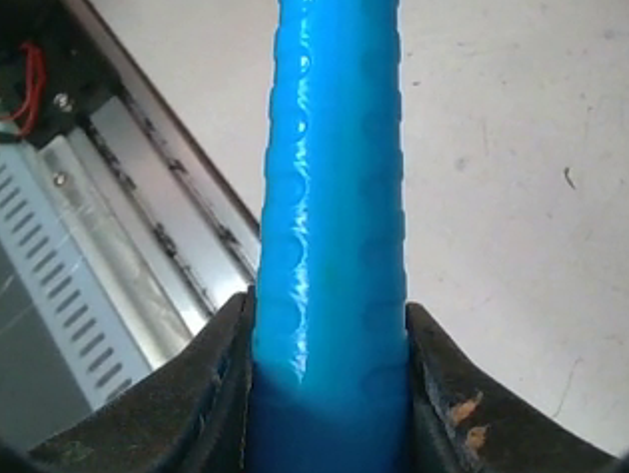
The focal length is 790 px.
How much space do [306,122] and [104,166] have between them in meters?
0.389

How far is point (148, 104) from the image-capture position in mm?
486

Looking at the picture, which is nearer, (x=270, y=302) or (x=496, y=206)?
(x=270, y=302)

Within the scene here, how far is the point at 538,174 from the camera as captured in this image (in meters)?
0.389

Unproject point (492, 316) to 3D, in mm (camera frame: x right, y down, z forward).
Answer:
(85, 38, 376)

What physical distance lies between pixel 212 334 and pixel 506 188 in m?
0.295

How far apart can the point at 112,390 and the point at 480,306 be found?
0.661ft

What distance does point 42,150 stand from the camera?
0.499 m

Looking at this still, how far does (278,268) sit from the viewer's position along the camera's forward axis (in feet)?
0.364

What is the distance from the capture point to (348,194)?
111mm

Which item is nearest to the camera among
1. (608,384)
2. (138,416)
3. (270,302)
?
(138,416)

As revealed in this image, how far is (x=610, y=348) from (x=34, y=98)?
0.366 meters

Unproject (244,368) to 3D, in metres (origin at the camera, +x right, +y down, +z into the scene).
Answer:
(-0.010, 0.018, 0.109)

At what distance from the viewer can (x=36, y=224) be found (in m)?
0.483

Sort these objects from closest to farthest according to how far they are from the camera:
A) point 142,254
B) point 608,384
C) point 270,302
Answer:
point 270,302 → point 608,384 → point 142,254

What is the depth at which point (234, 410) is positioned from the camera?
9.7 centimetres

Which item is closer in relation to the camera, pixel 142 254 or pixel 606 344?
pixel 606 344

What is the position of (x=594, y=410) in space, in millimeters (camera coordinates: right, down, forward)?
(124, 77, 348)

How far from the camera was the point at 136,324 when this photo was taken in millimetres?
439

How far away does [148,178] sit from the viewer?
46.8 cm

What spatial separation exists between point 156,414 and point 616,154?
0.338 m

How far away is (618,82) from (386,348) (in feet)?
1.077
